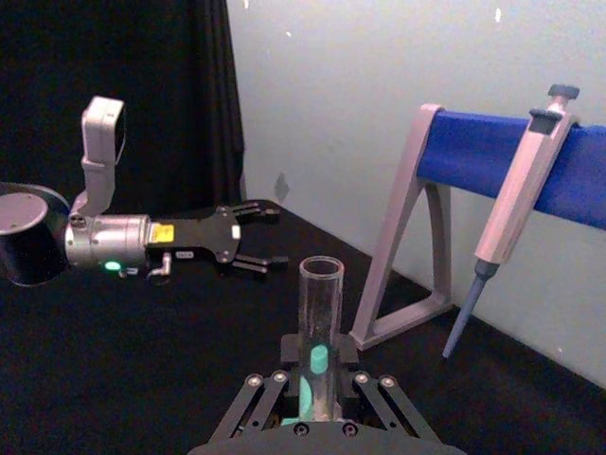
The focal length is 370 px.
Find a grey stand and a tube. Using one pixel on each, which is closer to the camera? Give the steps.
Grey stand: pixel (369, 331), depth ~ 43.2 cm
Tube: pixel (312, 364), depth ~ 13.8 cm
Compare the depths: 13.8 < 43.2
Closer: tube
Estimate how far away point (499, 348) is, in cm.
43.5
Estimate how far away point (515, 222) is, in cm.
27.7
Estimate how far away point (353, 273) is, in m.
0.597
